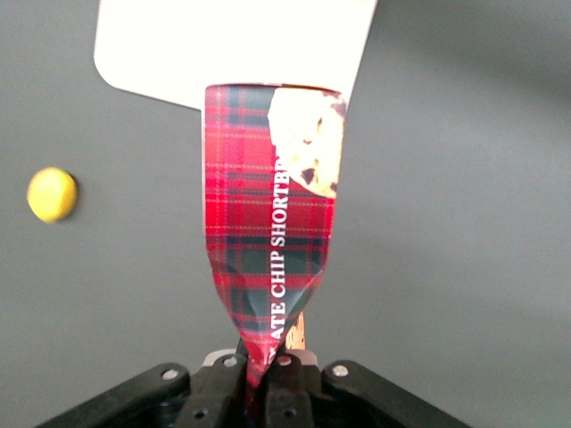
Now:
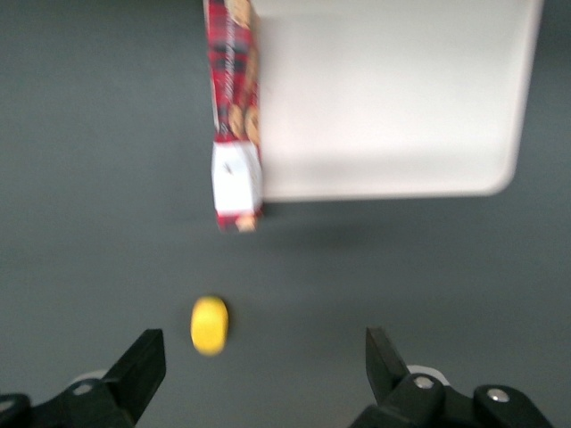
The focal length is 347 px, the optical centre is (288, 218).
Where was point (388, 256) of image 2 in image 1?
hidden
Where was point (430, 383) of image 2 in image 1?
on the gripper
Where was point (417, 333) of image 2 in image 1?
hidden
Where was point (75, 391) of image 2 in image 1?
on the gripper
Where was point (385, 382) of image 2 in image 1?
on the gripper
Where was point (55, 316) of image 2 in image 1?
out of view
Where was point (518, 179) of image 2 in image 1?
hidden
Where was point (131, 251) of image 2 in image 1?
out of view
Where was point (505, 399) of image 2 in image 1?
on the gripper
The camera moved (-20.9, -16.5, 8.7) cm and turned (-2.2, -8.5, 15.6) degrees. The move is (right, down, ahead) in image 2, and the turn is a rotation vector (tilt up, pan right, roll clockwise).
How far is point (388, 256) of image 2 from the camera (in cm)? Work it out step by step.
Same point in image 1: hidden, so can't triangulate
Estimated depth ~ 48.5 cm
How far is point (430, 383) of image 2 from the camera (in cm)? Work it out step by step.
Same point in image 1: it moves with the camera, so can't triangulate
Estimated depth ~ 10.1 cm
